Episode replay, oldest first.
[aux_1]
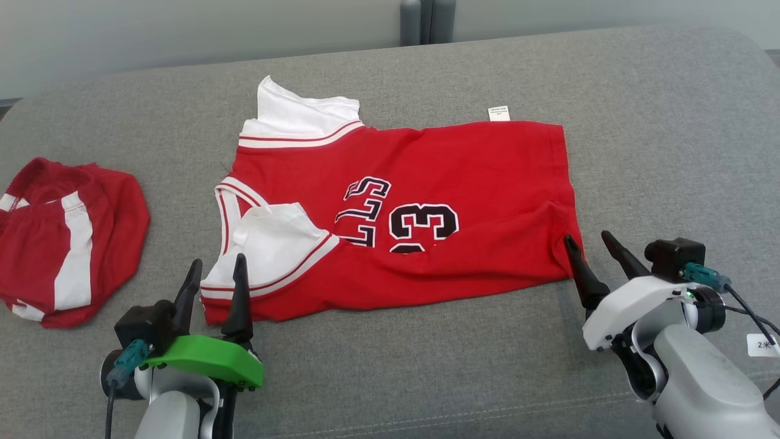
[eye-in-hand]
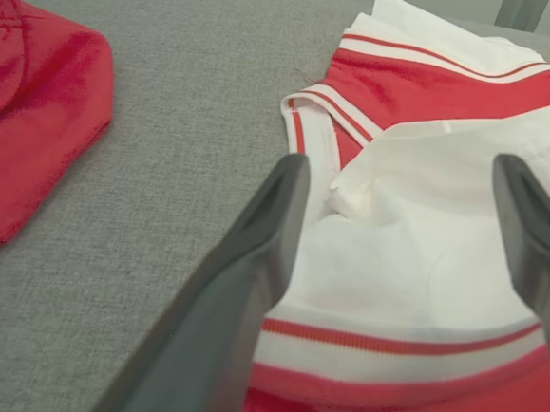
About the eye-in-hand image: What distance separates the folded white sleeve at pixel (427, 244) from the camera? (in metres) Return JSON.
{"estimate_m": 0.159}

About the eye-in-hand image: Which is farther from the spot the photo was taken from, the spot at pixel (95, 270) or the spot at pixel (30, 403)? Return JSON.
{"estimate": "spot at pixel (95, 270)"}

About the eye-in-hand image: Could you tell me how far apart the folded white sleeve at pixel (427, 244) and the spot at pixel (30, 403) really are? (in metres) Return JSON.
{"estimate_m": 0.132}

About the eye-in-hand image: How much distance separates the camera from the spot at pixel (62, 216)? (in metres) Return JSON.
{"estimate_m": 0.203}

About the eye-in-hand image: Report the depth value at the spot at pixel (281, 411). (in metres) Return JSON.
{"estimate_m": 0.149}

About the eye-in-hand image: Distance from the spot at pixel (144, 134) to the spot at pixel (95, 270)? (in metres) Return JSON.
{"estimate_m": 0.074}

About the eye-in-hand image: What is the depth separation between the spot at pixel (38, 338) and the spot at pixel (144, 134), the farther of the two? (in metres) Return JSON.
{"estimate_m": 0.062}

